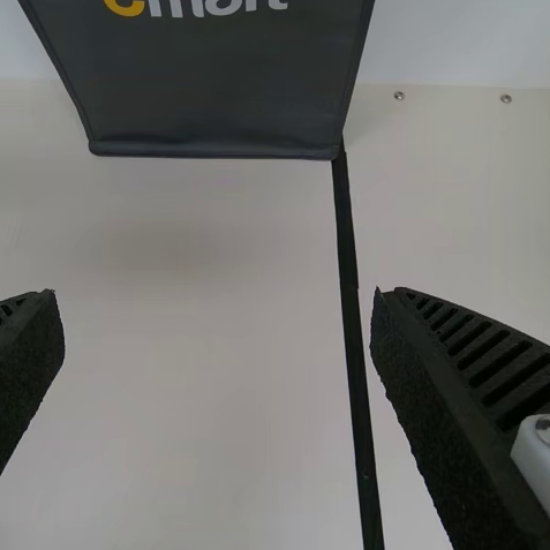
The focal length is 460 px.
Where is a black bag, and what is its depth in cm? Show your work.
Location: (168, 76)
Endpoints: (61, 77), (354, 77)
Apparent size = 354 − 61 = 293 px
True size ≈ 28.6 cm
Distance = focal length × true size ÷ apparent size = 460 × 28.6 ÷ 293 = 44.9 cm
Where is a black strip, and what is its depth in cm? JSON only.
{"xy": [353, 347], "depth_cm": 44.2}
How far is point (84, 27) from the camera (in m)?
0.38
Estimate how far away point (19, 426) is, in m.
0.09
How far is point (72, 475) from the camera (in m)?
0.39
